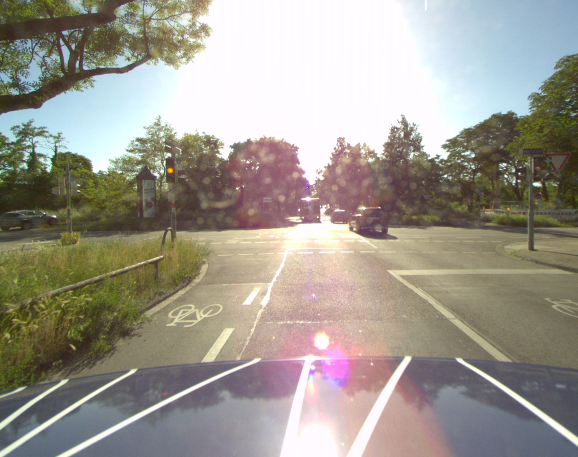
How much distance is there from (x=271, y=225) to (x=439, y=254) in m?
20.2

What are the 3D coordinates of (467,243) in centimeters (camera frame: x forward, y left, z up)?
(1131, -718, -60)

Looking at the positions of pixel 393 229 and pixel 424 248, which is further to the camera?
pixel 393 229

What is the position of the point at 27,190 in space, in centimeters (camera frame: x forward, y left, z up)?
(3714, 3108, 459)

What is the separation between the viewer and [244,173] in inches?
1514

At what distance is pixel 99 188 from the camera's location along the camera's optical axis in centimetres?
4617

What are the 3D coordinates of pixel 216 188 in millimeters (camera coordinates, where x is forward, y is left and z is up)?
(38963, 9346, 5247)

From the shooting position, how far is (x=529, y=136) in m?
10.6

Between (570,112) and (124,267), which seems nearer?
(124,267)

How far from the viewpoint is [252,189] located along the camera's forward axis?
1655 inches

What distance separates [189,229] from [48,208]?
81.8 ft

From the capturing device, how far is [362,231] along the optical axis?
1654 cm

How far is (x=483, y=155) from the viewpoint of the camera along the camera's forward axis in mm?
38064

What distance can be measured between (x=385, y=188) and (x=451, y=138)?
44.2 ft

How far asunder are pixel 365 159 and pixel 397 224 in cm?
1933

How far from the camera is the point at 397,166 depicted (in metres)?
44.8

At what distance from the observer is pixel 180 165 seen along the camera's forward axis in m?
35.0

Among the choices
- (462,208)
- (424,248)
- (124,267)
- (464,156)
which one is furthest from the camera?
(464,156)

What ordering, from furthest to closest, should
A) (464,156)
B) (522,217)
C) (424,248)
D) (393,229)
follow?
(464,156)
(522,217)
(393,229)
(424,248)

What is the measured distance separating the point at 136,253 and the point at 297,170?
40.8 metres

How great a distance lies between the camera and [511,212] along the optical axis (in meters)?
24.6

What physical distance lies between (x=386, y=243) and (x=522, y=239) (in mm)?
6856

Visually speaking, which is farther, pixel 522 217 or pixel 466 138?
pixel 466 138
